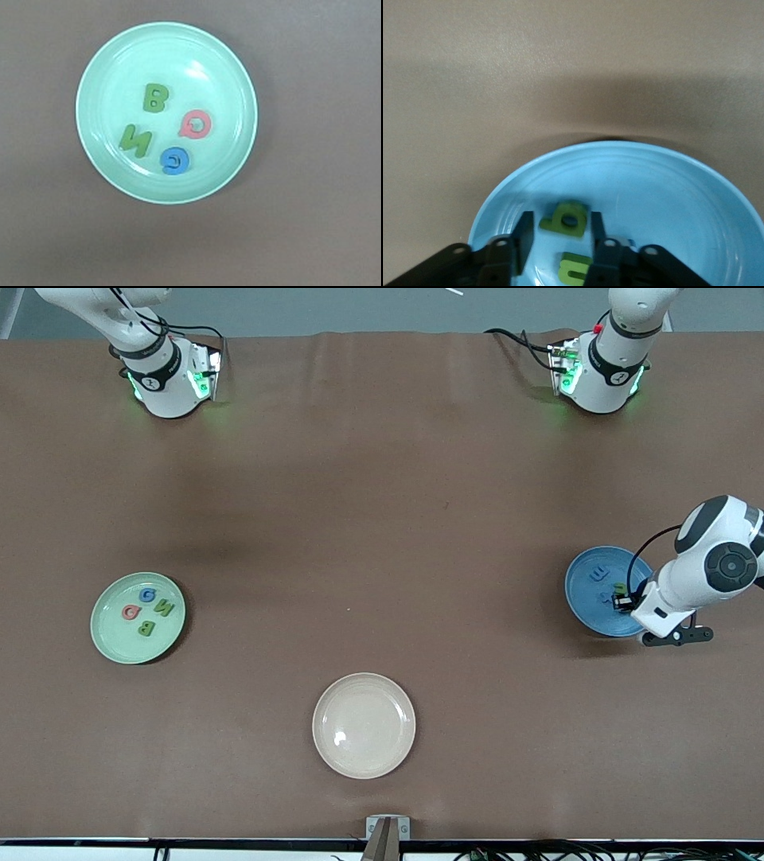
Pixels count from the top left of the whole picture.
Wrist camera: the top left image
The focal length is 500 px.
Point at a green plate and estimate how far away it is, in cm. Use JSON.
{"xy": [111, 142], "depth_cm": 56.5}
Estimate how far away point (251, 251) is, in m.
0.603
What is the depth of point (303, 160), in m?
0.580
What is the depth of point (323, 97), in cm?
56.5
